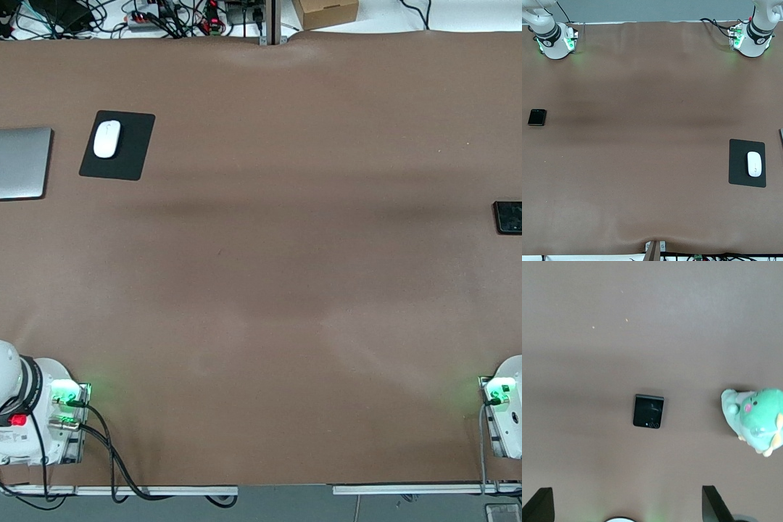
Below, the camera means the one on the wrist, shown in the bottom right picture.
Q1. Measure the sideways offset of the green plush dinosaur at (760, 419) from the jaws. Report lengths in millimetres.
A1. 228 millimetres to the right.

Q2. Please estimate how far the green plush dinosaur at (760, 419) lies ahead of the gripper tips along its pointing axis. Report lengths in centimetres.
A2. Approx. 29.8 centimetres.

